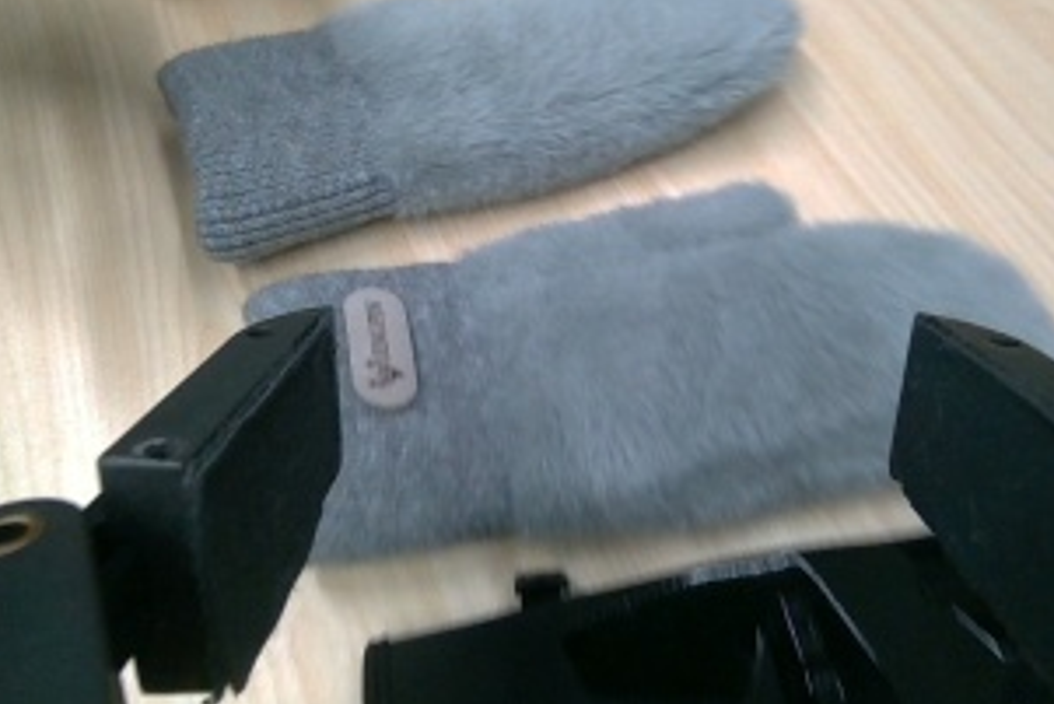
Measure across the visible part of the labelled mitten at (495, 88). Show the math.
Actual size ≈ 20.9 cm
Edges: (191, 157), (796, 21)
Size in pixels = √((796 - 191)² + (157 - 21)²) = 620 px
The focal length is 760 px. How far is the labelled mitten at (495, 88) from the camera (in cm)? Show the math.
Distance = focal length × actual size / size in pixels = 760 × 20.9 / 620 = 25.6 cm
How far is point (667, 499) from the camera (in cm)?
19.3
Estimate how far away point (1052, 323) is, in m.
0.223
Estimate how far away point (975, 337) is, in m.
0.086
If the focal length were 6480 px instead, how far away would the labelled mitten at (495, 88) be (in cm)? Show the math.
Distance = focal length × actual size / size in pixels = 6480 × 20.9 / 620 = 218.4 cm
